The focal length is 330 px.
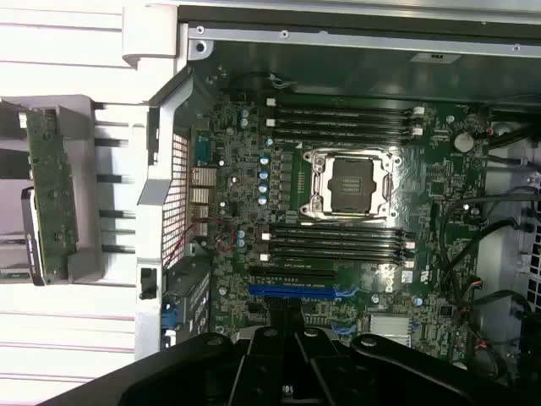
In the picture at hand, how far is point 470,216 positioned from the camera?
35.1 centimetres

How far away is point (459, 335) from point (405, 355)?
0.332m

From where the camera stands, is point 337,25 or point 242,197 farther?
point 242,197

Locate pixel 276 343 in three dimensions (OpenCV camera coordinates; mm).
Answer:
(2, 42, 101)

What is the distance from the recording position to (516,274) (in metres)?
0.353

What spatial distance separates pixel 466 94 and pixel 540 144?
0.104 metres

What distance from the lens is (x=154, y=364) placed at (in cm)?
8.7

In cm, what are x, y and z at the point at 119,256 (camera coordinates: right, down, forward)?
(-17.3, 5.8, 38.2)

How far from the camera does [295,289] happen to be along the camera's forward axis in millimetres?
360

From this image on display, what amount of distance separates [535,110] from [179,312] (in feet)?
1.314

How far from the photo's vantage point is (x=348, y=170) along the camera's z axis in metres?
0.350

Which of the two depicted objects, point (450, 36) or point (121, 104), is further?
point (121, 104)

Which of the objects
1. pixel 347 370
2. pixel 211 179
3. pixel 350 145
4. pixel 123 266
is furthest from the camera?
pixel 123 266

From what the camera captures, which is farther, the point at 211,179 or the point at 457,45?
the point at 211,179

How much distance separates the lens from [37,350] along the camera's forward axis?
1.274 feet

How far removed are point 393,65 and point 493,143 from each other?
0.584 ft

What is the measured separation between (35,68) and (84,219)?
17.8cm

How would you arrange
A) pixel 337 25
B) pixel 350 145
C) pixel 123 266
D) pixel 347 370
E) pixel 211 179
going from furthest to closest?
1. pixel 123 266
2. pixel 350 145
3. pixel 211 179
4. pixel 337 25
5. pixel 347 370

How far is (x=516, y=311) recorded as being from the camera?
1.148 ft

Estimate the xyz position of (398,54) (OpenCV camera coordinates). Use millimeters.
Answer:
(88, -104, 224)

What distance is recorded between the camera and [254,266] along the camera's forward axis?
0.360 meters

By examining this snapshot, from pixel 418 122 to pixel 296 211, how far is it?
0.502 ft

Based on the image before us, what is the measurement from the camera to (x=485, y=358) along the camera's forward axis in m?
0.362
